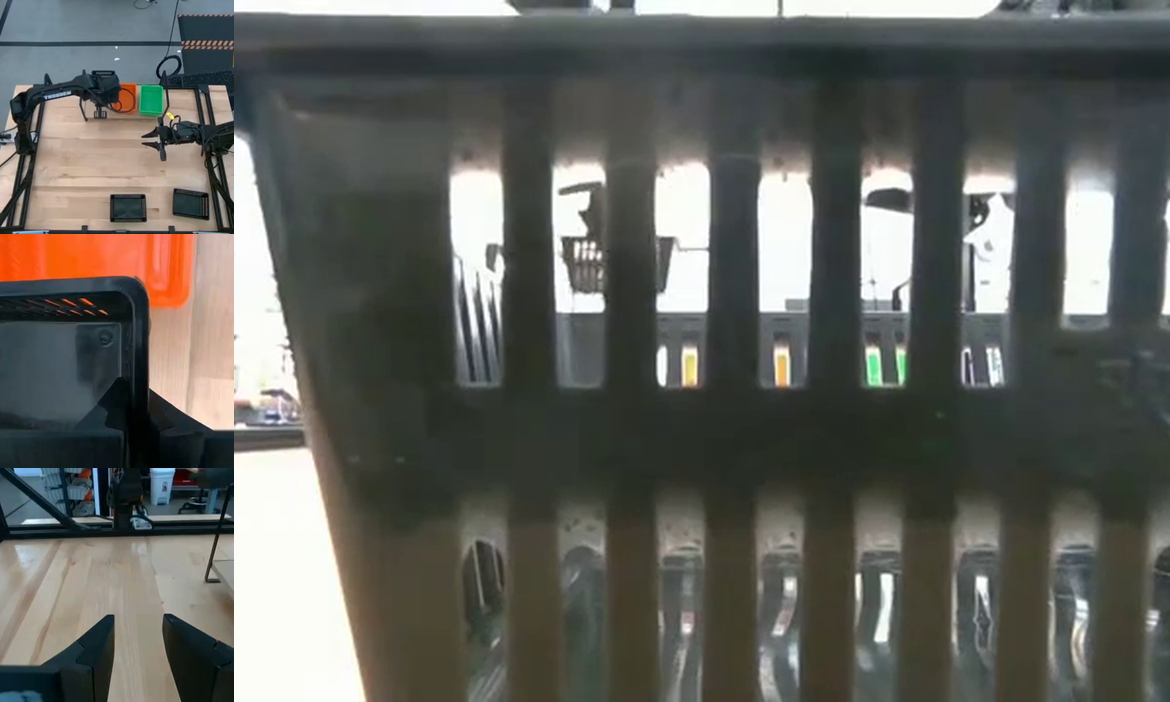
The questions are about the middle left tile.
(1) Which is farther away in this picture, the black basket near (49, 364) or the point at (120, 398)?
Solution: the black basket near (49, 364)
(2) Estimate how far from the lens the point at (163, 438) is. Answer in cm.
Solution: about 5.6 centimetres
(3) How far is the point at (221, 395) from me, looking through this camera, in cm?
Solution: about 23.9 centimetres
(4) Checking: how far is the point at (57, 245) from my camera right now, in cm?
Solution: about 25.2 centimetres
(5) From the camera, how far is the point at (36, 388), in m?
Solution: about 0.172 metres
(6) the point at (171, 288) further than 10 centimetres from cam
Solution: yes
